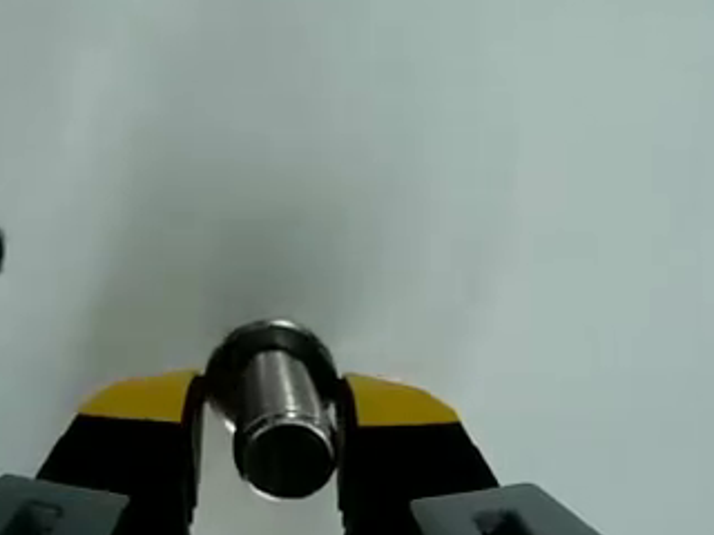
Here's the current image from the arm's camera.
In terms of distance to the camera, which is greater: the point at column 520, row 475 or the point at column 27, row 181?
Answer: point at column 520, row 475
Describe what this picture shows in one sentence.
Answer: Two black and yellow gripper fingers are on either side of a shiny, cylindrical metal part with a wider round end, above a plain pale surface.
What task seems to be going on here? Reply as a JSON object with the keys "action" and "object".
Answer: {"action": "grasping", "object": "cylindrical metal part"}
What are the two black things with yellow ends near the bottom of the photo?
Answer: They are the two fingers of a gripper.
Distance of the large bolt at pixel column 282, row 413 from the lens? (in cm) Just the number.
Answer: 8.4
